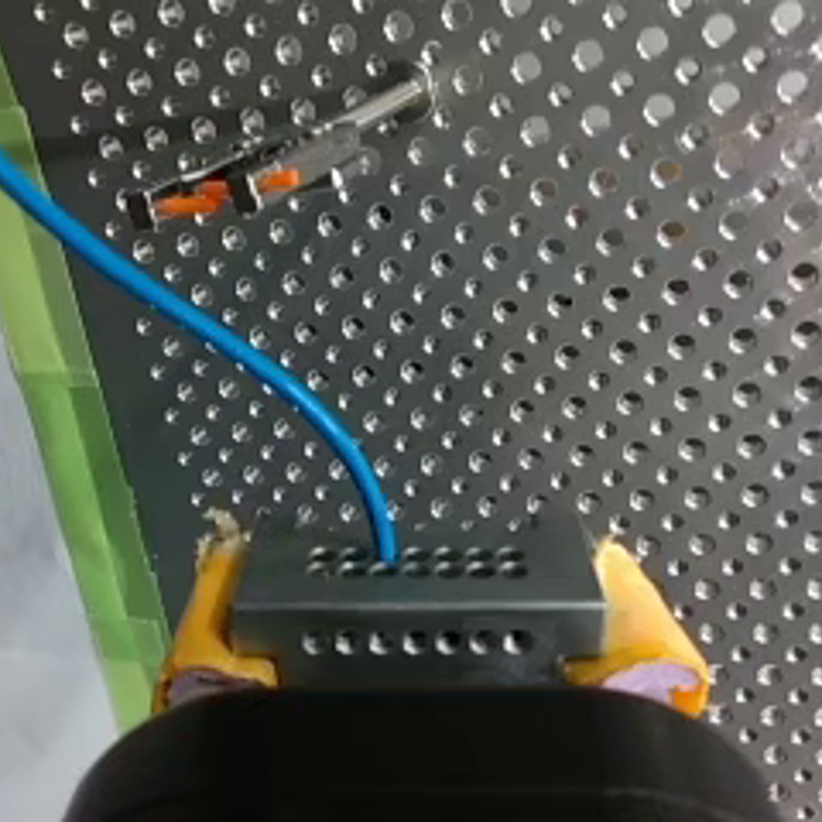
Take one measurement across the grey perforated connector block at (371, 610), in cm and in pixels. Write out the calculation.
Real size ≈ 4.0 cm
Edges: (234, 622), (599, 592)
Apparent size = √((599 − 234)² + (622 − 592)²) = 366 px
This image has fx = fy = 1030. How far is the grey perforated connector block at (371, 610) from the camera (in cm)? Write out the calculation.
Distance from the camera = focal length × real size ÷ apparent size = 1030 × 4.0 ÷ 366 = 11.3 cm
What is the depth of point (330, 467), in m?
0.42
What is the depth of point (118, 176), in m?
0.39
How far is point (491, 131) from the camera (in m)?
0.35
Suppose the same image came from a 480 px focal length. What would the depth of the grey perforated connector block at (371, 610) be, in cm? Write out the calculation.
Distance from the camera = focal length × real size ÷ apparent size = 480 × 4.0 ÷ 366 = 5.2 cm
